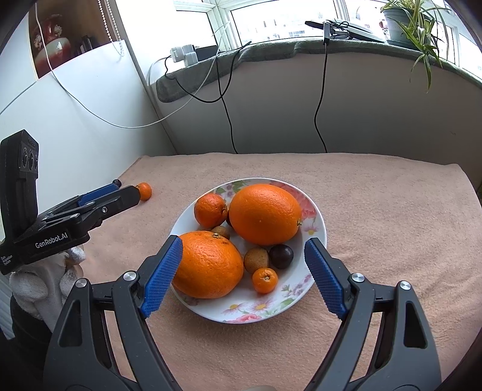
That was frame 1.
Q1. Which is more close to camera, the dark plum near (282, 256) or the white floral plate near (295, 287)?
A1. The white floral plate

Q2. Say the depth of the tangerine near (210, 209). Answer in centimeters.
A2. 20.6 cm

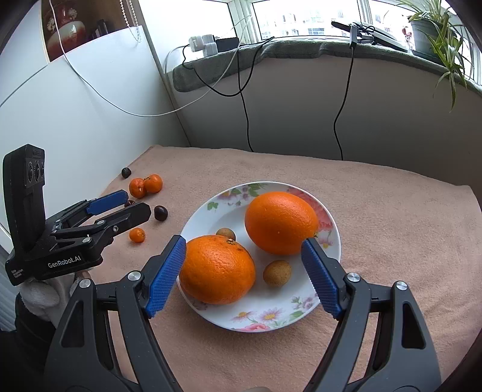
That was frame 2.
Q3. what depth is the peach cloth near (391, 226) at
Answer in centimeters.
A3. 17.6 cm

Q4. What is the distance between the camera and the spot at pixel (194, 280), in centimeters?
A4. 13.2 cm

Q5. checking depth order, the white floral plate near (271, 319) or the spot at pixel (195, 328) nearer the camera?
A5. The white floral plate near (271, 319)

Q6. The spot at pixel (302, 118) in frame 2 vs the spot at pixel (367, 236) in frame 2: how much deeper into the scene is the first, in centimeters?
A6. 20.3 cm

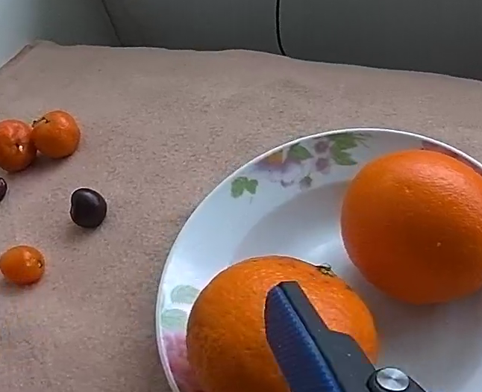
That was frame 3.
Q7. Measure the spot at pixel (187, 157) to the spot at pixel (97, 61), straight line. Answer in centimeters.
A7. 18.4 cm

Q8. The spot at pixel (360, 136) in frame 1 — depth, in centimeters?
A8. 35.6 cm

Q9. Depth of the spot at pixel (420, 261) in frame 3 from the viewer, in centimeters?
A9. 17.0 cm

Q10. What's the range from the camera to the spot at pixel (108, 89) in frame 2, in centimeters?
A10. 33.2 cm

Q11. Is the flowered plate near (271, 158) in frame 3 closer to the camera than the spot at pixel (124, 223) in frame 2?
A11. Nope

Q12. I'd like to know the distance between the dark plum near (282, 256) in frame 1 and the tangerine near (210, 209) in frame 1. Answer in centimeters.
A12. 9.3 cm

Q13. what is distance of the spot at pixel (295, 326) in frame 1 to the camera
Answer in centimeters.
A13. 13.0 cm

